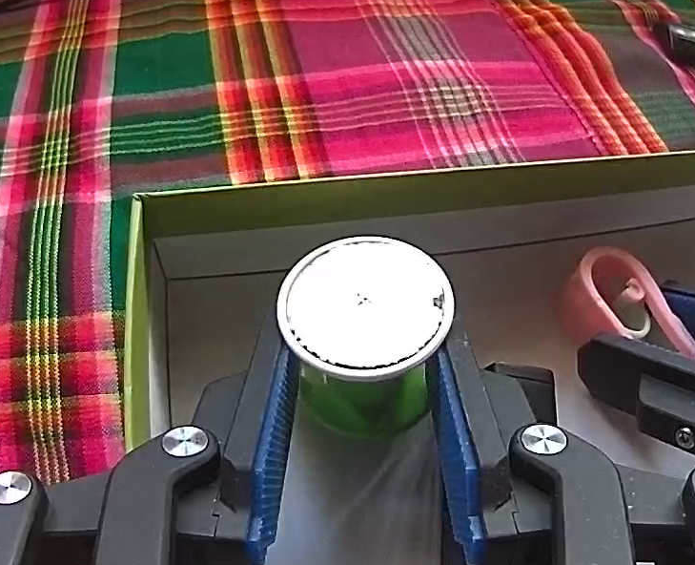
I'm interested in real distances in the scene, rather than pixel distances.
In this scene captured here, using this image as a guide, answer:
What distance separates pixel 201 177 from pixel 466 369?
4.01 inches

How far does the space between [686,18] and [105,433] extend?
31.7cm

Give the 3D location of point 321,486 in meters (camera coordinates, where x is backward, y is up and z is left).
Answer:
(-0.126, -0.046, 0.006)

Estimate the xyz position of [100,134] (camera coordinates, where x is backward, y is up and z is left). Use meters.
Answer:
(-0.171, 0.045, 0.079)

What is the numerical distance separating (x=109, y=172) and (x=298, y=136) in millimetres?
60

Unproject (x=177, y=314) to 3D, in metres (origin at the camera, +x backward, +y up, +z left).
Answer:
(-0.142, -0.009, 0.042)

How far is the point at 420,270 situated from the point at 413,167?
0.070m

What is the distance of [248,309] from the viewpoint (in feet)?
0.477

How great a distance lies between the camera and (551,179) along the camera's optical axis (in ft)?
0.454

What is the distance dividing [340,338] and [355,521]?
1.79 inches

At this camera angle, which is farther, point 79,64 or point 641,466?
point 79,64

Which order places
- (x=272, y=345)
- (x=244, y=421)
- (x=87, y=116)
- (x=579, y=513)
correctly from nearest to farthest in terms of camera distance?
1. (x=579, y=513)
2. (x=244, y=421)
3. (x=272, y=345)
4. (x=87, y=116)

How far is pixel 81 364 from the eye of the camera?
0.442 ft

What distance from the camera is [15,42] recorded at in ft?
0.638

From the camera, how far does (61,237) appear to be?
151 mm

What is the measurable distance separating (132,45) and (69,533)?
0.181 meters

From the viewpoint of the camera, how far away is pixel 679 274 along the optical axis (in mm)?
162

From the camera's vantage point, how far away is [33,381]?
130mm

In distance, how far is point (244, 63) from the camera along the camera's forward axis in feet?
0.633

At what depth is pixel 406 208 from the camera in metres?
0.137

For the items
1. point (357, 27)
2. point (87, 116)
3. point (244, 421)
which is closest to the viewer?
point (244, 421)

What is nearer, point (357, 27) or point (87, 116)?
point (87, 116)
